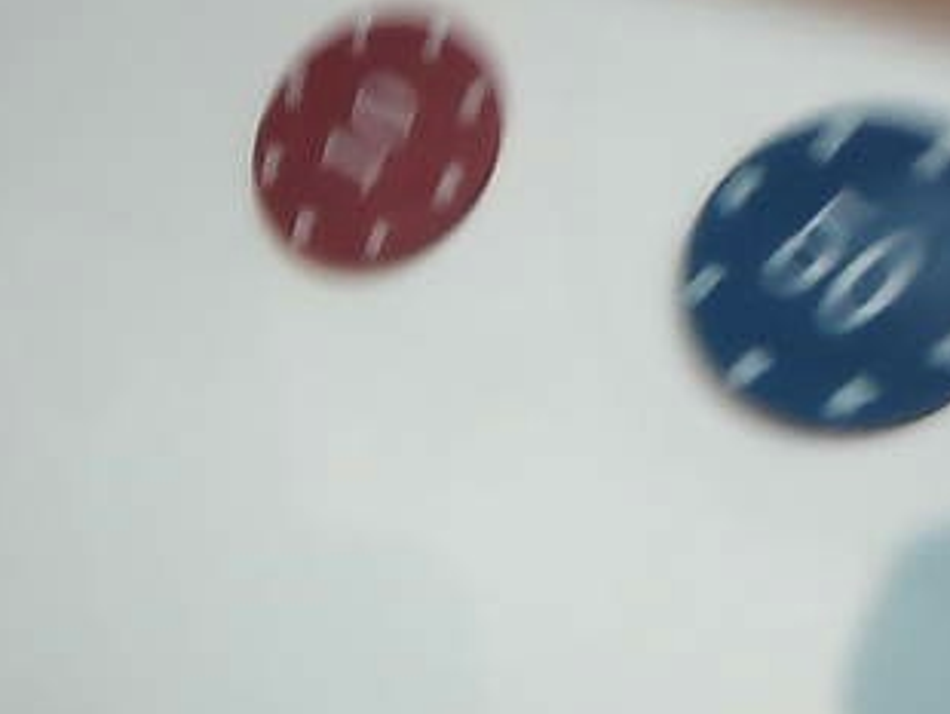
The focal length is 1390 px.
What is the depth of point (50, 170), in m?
0.222
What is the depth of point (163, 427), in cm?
19.9
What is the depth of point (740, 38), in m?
0.173
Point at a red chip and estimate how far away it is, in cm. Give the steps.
Position in the image: (375, 154)
Opposite edges: (283, 237), (474, 46)
Size in the image = sqrt((474 - 283)**2 + (237 - 46)**2) = 270 px
Physical size ~ 3.7 cm
Depth = focal length * physical size / size in the image = 1390 * 3.7 / 270 = 19.0 cm
